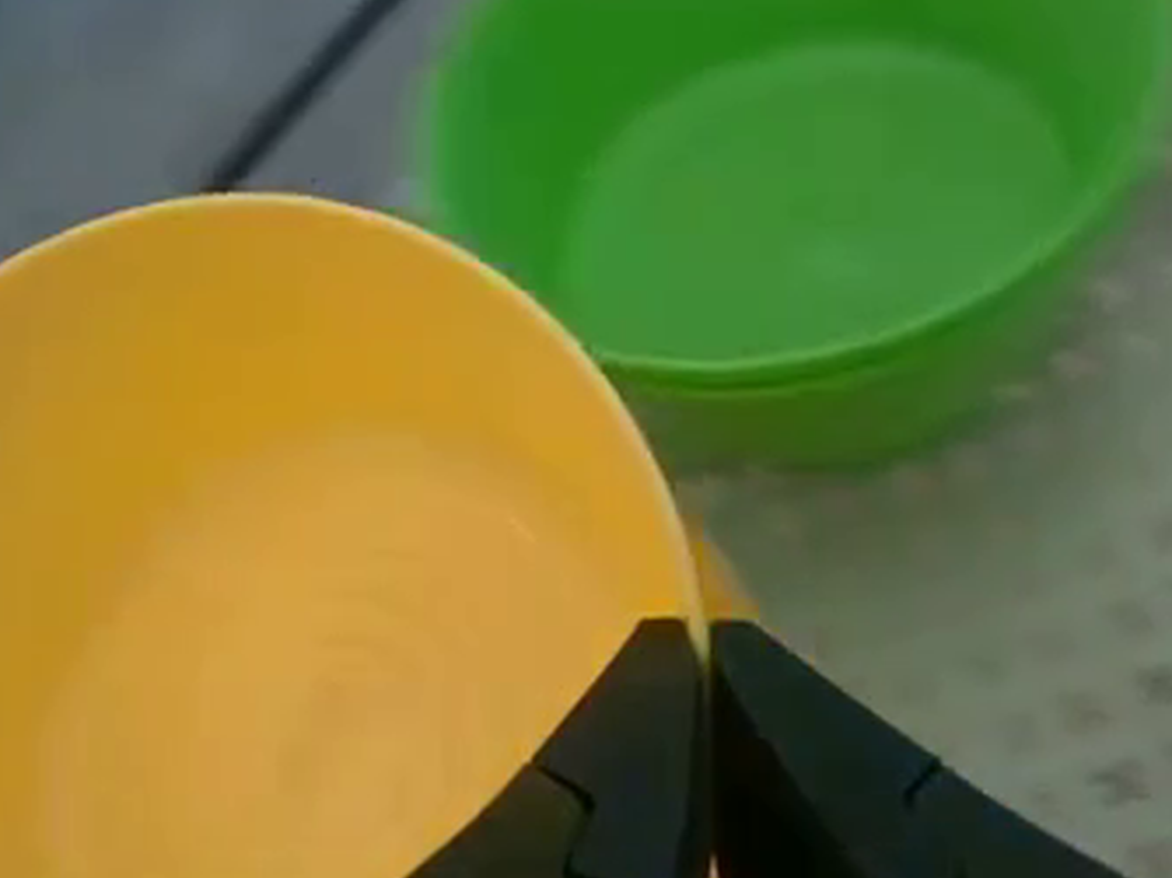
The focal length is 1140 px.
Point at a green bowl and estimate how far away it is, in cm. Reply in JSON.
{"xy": [806, 89], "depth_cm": 21.6}
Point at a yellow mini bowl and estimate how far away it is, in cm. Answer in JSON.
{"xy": [222, 536], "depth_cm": 15.3}
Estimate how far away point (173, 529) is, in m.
0.15
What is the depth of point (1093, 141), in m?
0.18
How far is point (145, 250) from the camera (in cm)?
13.0
